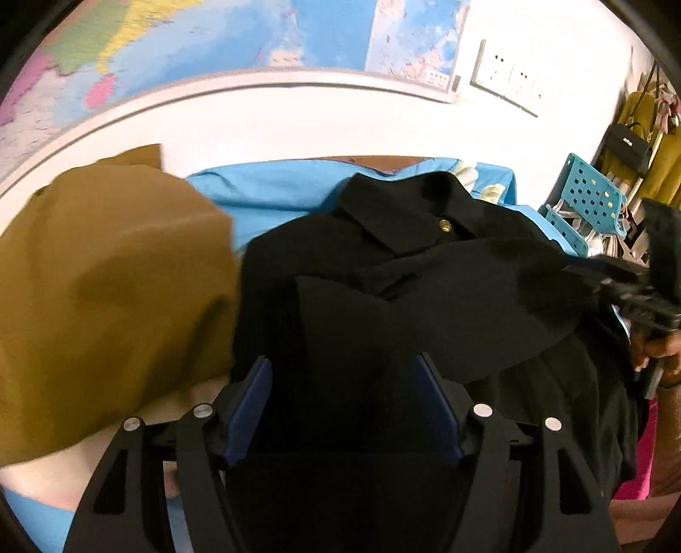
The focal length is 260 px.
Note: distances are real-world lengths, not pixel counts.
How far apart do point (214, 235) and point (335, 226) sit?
0.142 m

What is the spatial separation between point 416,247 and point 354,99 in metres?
0.187

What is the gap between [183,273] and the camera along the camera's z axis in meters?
0.092

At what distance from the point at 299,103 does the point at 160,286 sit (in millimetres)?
238

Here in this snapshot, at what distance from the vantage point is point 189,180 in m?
0.224

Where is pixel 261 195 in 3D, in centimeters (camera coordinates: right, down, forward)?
(-8.4, -10.1, 25.8)

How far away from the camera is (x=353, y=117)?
25.9 cm

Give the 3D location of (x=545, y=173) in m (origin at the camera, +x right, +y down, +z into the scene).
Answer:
(0.570, -0.326, 0.513)

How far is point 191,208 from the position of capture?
12.3 centimetres

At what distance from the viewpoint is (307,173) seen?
0.268 metres

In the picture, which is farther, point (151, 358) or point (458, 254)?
point (458, 254)

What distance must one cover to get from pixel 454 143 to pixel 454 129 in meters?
0.027

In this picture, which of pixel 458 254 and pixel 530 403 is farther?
pixel 458 254

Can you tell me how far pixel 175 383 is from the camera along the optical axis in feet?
0.289

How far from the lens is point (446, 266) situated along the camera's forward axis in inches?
8.14

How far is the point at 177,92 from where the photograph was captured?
0.155m

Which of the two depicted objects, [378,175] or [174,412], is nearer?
[174,412]
